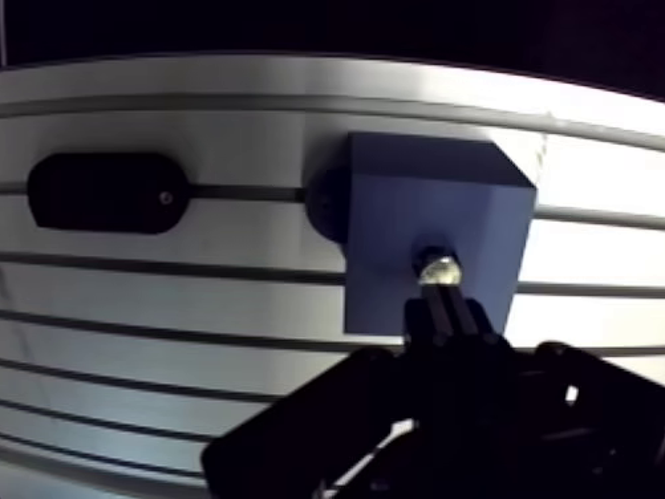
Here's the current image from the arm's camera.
Subtracting the depth of the bolt seen at x=438, y=268 from that of the spot at x=421, y=88 gives 4.0 cm.
With the spot at x=458, y=327 set to zero depth, the spot at x=363, y=178 sits at 4.8 cm.
Comparing the spot at x=378, y=96 with the spot at x=170, y=309, the nearer to the camera is the spot at x=378, y=96.
The estimated depth of the spot at x=530, y=347 from the camera is 31.2 cm.
